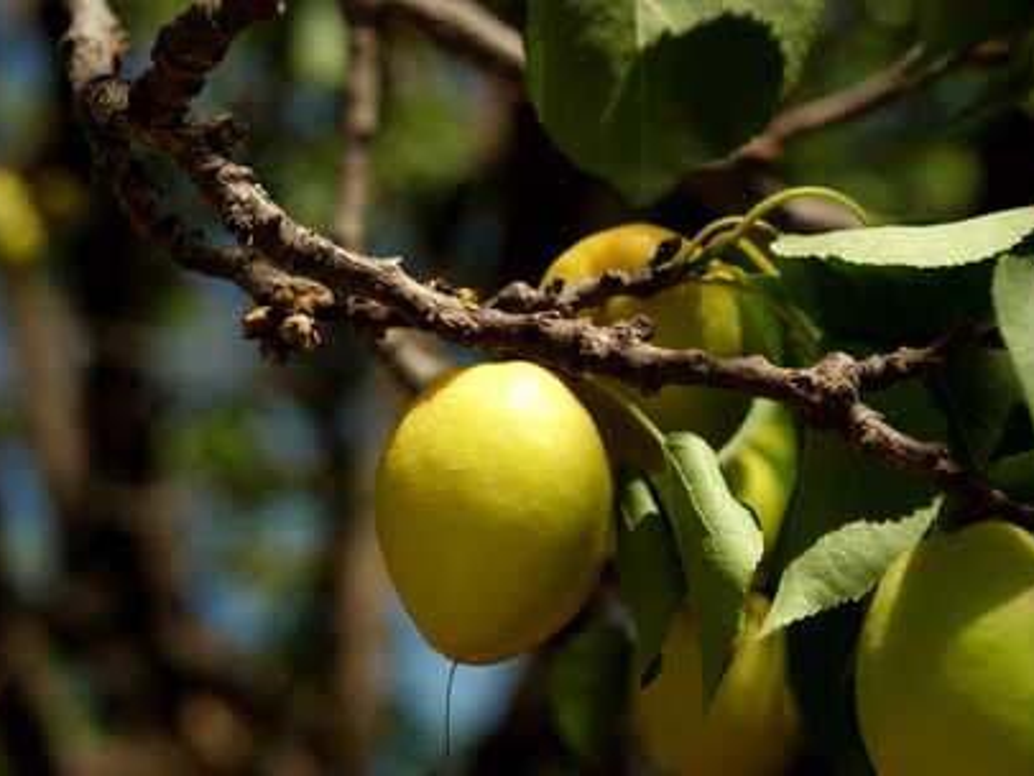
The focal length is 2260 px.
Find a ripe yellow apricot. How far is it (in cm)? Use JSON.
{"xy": [494, 509], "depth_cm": 33.0}
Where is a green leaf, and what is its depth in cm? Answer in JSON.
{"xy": [945, 238], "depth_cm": 33.9}
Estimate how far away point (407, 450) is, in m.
0.337
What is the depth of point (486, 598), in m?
0.332
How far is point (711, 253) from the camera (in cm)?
36.6
